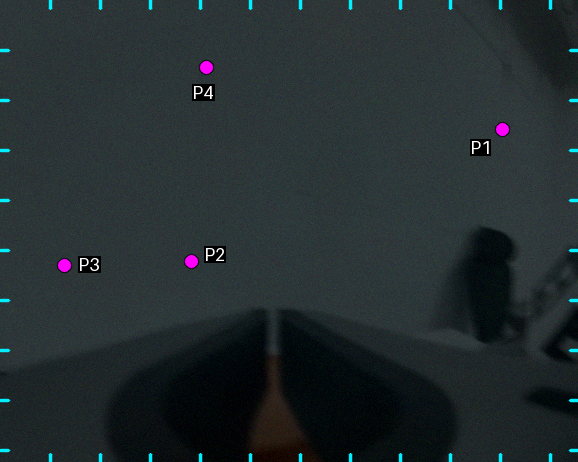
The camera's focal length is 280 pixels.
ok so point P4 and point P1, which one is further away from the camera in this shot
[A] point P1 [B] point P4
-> A
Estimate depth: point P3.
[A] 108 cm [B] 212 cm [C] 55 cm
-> C
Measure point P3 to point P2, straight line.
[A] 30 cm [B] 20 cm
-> A
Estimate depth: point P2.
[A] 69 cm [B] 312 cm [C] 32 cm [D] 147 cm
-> A
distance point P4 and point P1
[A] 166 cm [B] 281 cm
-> A
